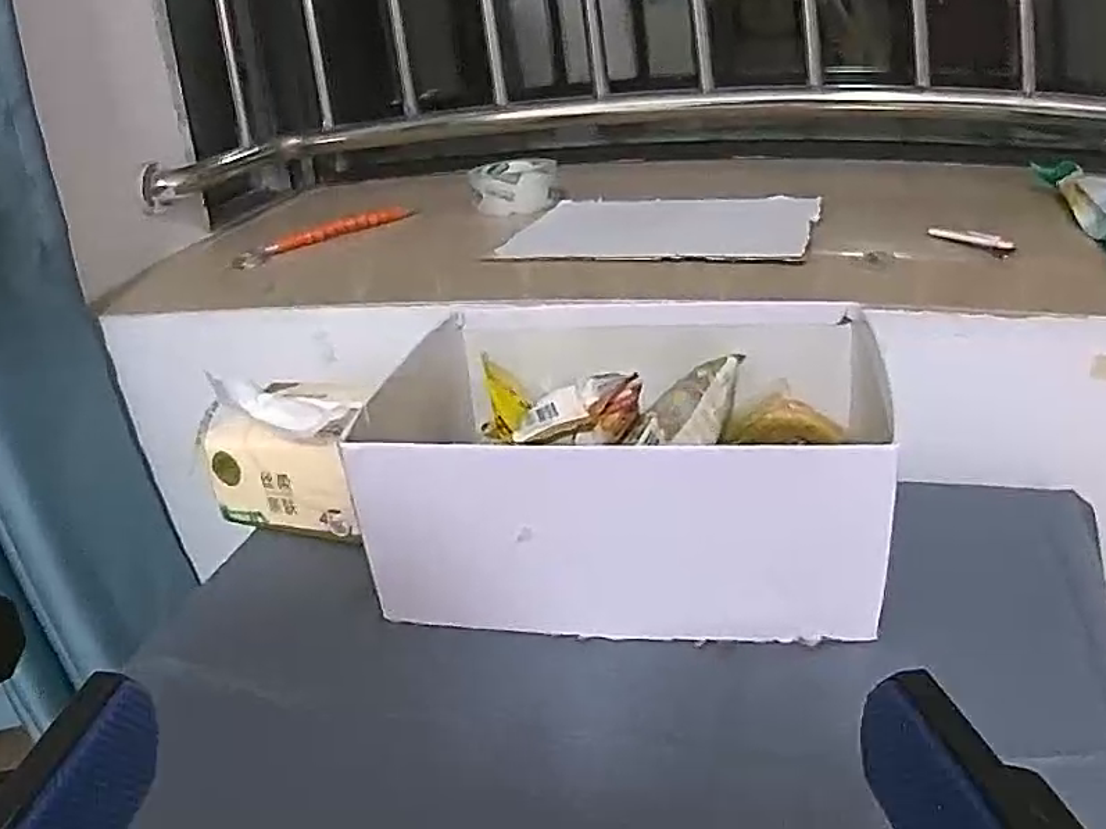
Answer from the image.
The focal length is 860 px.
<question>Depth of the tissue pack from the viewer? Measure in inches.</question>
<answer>22.1 inches</answer>
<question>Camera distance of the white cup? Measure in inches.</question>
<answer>not in the image</answer>
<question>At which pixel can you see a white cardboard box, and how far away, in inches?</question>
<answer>629,547, 16.7 inches</answer>
